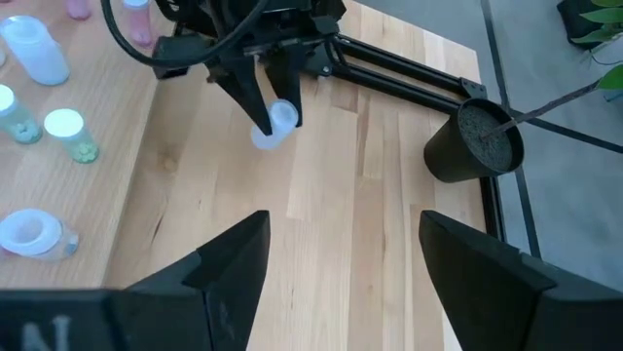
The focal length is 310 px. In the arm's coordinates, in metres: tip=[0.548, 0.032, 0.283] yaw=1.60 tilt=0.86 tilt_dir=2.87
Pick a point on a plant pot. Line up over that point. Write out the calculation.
Plant pot: at (458, 162)
Where the gripper would land: (240, 294)
Gap right in the picture ≈ 0.288 m
Gap up in the picture ≈ 0.187 m
Picture right, in the arm's axes = (cos(yaw), sin(yaw)) = (cos(1.60), sin(1.60)) = (-0.029, 1.000)
Picture up, in the arm's axes = (-sin(yaw), cos(yaw)) = (-1.000, -0.029)
Move = gap right · picture right + gap up · picture up = 0.288 · (-0.029, 1.000) + 0.187 · (-1.000, -0.029) = (-0.195, 0.283) m
Target = tip + move = (0.548, 0.032) + (-0.195, 0.283) = (0.353, 0.315) m
Distance to move = √((-0.195)² + 0.283²) = 0.344 m
Lined up before moving (within 0.02 m)? 0.344 ≥ 0.02, so no
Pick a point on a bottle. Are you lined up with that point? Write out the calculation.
Bottle: at (37, 237)
Where the gripper would land: (240, 294)
Gap right in the picture ≈ -0.163 m
Gap up in the picture ≈ 0.025 m
Picture right, in the arm's axes = (cos(yaw), sin(yaw)) = (cos(1.60), sin(1.60)) = (-0.029, 1.000)
Picture up, in the arm's axes = (-sin(yaw), cos(yaw)) = (-1.000, -0.029)
Move = gap right · picture right + gap up · picture up = -0.163 · (-0.029, 1.000) + 0.025 · (-1.000, -0.029) = (-0.020, -0.164) m
Target = tip + move = (0.548, 0.032) + (-0.020, -0.164) = (0.528, -0.132) m
Distance to move = √((-0.020)² + (-0.164)²) = 0.165 m
Lined up (within 0.02 m)? 0.165 ≥ 0.02, so no
